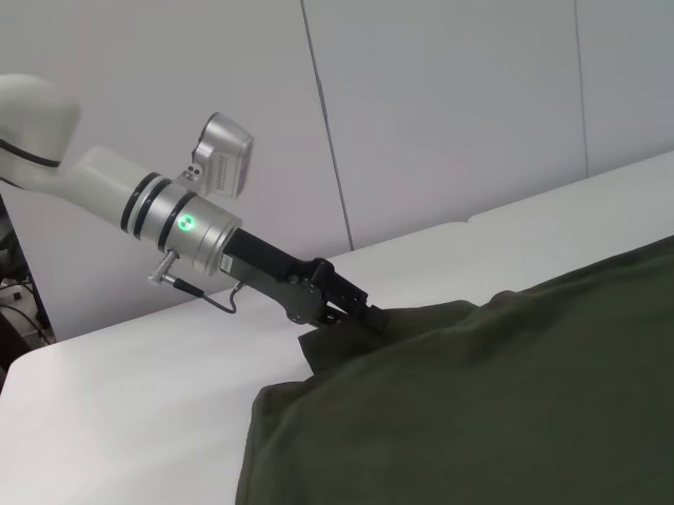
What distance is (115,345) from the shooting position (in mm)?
734

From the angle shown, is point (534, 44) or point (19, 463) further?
point (534, 44)

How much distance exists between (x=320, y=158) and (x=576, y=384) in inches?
18.94

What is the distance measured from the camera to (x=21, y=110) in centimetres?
47.1

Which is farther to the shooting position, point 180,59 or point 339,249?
point 339,249

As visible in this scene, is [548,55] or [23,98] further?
[548,55]

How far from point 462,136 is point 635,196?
238mm

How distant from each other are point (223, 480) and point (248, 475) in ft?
0.088

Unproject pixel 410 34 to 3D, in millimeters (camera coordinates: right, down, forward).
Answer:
(86, -286, 831)

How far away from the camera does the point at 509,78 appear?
893mm

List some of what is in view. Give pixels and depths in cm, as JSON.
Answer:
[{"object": "pale panelled wall", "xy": [452, 105], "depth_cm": 87.8}, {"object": "shirt", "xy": [506, 401], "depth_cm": 46.2}]

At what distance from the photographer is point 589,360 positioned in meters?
0.491

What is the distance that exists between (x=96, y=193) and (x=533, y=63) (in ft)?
2.086

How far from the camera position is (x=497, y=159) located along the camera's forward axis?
92.4cm

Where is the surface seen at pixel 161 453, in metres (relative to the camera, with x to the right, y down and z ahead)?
(-0.143, 0.157, 0.506)

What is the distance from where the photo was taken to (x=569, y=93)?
92.9 centimetres

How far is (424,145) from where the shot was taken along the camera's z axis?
883mm

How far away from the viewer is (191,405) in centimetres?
57.0
